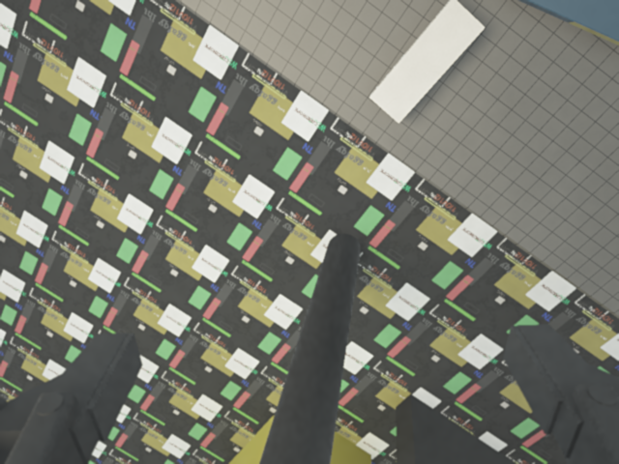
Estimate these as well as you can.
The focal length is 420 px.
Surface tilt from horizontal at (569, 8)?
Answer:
Approximately 0 degrees.
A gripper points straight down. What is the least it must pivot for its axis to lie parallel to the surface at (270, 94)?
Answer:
Approximately 90 degrees.
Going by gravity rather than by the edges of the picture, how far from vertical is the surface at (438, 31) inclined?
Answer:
Approximately 90 degrees.
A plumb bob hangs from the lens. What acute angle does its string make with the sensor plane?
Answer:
Approximately 65 degrees.
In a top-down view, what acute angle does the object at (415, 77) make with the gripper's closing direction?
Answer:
Approximately 50 degrees.
